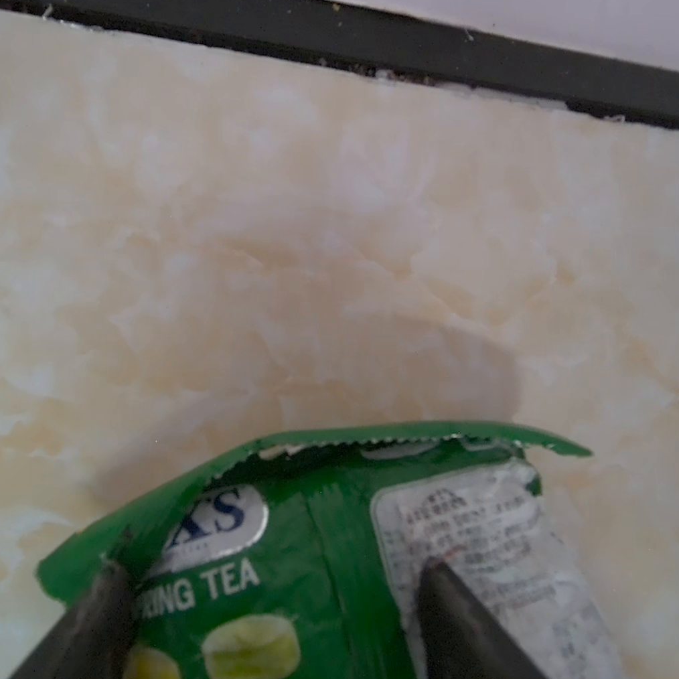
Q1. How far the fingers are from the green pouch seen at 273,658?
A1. 2.1cm

